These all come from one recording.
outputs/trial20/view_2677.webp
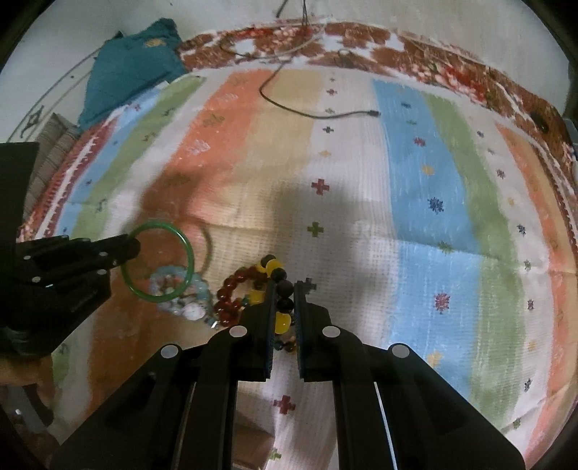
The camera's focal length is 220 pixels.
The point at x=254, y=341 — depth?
~0.077 meters.
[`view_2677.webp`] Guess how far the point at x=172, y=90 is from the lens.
~0.408 meters.
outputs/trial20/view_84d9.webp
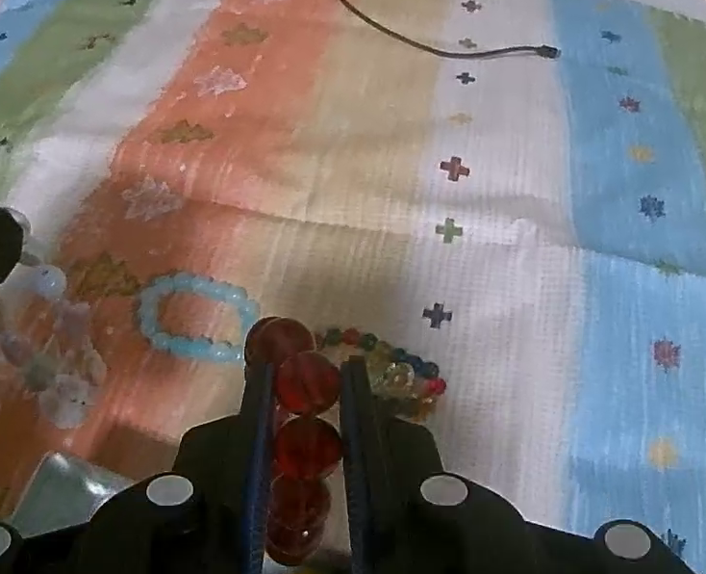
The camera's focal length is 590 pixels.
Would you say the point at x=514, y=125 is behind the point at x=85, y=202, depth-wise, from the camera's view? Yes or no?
Yes.
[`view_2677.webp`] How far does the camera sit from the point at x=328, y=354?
~0.072 meters.
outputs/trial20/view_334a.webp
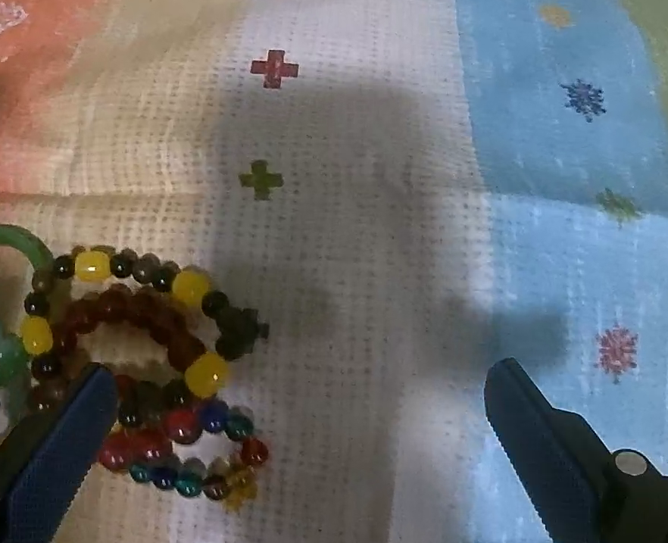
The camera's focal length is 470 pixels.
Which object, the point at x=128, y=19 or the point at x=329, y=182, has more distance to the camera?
The point at x=128, y=19.
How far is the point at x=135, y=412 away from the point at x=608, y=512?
~0.133 meters.
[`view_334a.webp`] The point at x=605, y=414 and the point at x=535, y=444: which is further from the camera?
The point at x=605, y=414.
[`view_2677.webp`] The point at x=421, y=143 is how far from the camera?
~0.269 meters.
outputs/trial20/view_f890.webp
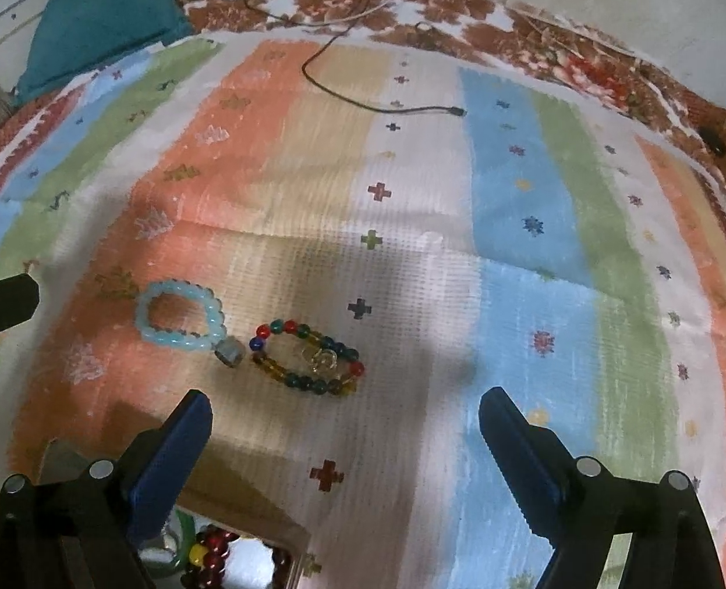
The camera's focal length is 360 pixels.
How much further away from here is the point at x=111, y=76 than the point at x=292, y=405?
~0.188 meters.
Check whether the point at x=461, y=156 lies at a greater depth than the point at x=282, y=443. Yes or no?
Yes.
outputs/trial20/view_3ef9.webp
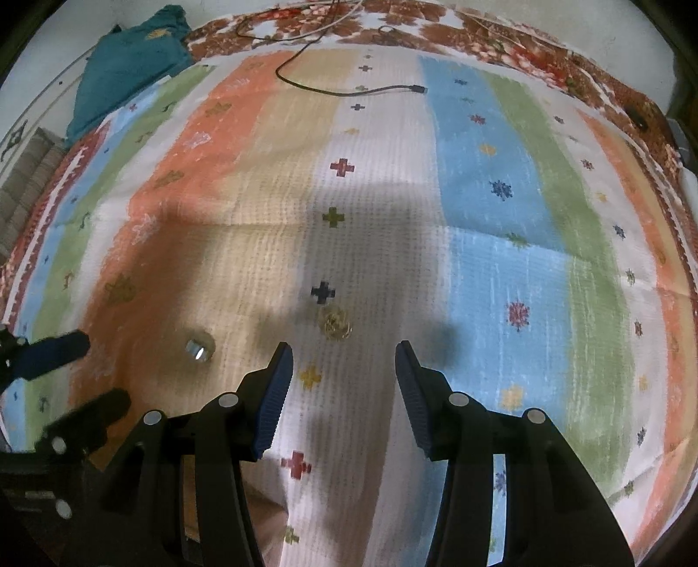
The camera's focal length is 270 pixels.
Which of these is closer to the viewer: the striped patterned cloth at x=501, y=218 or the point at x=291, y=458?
The point at x=291, y=458.
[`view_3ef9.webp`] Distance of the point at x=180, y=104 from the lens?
~0.295 meters.
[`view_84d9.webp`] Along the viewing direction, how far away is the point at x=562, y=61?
~0.467 meters.
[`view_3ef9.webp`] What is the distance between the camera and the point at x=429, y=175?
~0.208 meters.
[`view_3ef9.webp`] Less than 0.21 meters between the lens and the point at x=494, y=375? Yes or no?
Yes.
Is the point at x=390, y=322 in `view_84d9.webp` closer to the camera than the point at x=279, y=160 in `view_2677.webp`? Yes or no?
No.
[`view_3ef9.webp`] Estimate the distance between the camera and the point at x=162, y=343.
~0.163 meters.
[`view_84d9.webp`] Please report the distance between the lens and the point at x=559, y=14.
~0.514 meters.
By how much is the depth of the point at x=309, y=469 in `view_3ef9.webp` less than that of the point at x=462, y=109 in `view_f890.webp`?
0.255 meters.
